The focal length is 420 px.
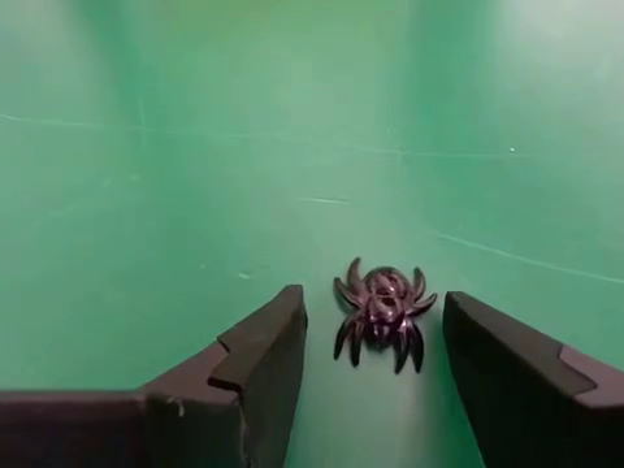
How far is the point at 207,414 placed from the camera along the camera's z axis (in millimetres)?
48

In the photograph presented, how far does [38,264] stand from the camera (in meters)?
0.119

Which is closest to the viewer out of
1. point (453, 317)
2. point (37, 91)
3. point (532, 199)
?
point (453, 317)

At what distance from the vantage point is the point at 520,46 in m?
0.140

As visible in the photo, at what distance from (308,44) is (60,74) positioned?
0.287 feet

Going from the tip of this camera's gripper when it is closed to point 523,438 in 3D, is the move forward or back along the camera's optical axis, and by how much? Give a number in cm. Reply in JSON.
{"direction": "back", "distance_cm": 4.2}

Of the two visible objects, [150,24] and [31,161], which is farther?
[150,24]

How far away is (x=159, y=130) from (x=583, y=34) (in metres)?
0.147

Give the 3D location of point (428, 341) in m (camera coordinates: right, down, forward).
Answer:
(0.029, 0.027, 0.103)

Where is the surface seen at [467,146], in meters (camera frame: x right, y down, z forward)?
(0.047, -0.026, 0.124)

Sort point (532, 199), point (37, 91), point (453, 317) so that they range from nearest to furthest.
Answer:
point (453, 317)
point (532, 199)
point (37, 91)

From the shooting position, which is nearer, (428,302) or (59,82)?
(428,302)

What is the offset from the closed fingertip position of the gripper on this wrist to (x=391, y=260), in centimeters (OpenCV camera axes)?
(0.4, -1.2, 0.3)

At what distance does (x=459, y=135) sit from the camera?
12.6 cm

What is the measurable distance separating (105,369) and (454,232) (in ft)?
0.315

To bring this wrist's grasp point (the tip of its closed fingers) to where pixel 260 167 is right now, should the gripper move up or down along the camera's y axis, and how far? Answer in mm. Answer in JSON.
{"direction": "up", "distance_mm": 39}

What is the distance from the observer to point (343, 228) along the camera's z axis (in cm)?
11.7

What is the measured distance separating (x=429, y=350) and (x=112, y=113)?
12.3cm

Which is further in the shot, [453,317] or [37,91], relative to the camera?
[37,91]

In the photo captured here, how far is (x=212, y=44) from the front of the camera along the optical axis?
153mm

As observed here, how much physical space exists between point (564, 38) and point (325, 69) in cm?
8.3

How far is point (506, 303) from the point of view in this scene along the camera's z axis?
0.105m

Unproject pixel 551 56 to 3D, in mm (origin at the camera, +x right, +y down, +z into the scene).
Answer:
(81, -60, 137)

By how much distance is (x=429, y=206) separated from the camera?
0.117m

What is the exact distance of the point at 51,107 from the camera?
14.5 cm

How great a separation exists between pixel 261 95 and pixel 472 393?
10.8cm

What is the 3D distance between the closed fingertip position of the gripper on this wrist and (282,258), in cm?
2.8
